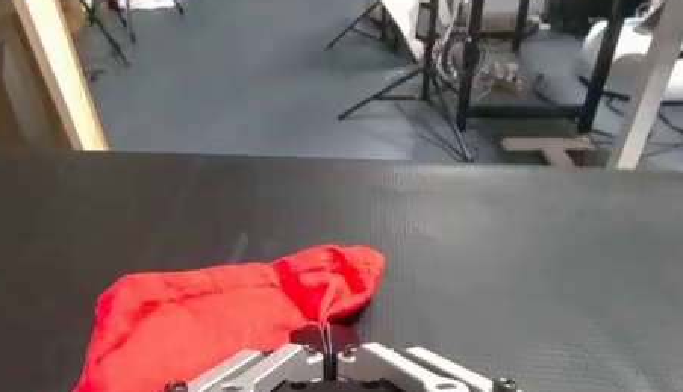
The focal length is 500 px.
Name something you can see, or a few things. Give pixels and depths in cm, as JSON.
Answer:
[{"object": "red fabric", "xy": [320, 285], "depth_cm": 24.9}]

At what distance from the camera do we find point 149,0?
4062mm

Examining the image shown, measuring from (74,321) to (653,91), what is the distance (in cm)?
145.2

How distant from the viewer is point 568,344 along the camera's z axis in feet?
0.721

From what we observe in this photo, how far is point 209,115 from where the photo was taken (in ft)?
7.613

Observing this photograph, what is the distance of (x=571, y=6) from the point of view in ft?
10.764

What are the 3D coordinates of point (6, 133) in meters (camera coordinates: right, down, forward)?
(-0.693, -0.130, 0.977)

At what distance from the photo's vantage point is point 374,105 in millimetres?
2344

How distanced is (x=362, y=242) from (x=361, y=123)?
1.958 m

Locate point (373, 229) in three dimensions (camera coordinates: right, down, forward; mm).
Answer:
(17, 19, 286)

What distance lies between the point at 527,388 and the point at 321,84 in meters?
2.481

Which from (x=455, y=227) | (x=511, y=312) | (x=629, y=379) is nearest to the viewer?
(x=629, y=379)

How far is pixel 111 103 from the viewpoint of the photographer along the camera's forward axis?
8.086 feet

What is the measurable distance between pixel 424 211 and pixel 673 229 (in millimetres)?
132

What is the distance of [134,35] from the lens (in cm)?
335.4

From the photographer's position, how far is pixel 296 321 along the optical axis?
0.800 feet

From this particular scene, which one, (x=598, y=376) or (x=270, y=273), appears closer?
(x=598, y=376)

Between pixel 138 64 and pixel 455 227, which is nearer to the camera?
pixel 455 227
